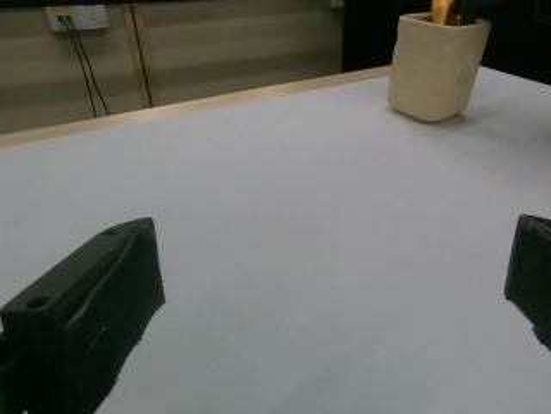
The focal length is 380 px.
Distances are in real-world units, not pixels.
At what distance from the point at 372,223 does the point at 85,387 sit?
9.61 inches

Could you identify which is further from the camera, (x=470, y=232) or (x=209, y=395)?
(x=470, y=232)

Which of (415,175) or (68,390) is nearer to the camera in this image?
(68,390)

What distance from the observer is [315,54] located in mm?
1816

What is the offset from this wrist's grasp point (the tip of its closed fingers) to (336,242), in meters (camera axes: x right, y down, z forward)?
(0.028, 0.018, 0.155)

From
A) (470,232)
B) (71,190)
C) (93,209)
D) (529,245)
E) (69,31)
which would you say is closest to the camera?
(529,245)

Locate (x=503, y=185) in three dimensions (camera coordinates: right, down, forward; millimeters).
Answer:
(208, -20, 328)

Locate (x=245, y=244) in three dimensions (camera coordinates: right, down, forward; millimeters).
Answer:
(-21, 26, 268)

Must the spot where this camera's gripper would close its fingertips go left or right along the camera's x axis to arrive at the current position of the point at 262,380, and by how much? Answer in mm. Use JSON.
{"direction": "left", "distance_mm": 22}

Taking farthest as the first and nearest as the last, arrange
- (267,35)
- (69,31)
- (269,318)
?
(267,35) → (69,31) → (269,318)

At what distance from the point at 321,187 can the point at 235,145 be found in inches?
4.48

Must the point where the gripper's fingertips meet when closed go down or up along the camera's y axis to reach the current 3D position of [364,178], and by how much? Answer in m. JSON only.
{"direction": "up", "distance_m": 0.034}

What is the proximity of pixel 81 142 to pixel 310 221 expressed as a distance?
0.871 ft

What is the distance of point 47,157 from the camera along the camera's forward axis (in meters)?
0.374

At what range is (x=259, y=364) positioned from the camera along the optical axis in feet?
0.629

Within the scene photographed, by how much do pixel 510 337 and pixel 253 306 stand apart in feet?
0.480

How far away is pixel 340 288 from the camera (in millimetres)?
231

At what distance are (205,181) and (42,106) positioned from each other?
1.270 meters

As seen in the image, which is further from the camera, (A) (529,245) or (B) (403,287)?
(B) (403,287)

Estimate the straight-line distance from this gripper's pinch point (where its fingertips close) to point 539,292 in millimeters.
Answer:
55

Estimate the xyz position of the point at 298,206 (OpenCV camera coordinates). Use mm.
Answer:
(19, -1, 305)

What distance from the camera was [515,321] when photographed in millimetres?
209

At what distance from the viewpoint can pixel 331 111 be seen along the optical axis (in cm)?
47.2

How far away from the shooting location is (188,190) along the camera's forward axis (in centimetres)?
32.4

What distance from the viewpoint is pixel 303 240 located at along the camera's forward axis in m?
0.269

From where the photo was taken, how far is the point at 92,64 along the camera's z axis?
1341 millimetres

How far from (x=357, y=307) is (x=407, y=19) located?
1.112 ft
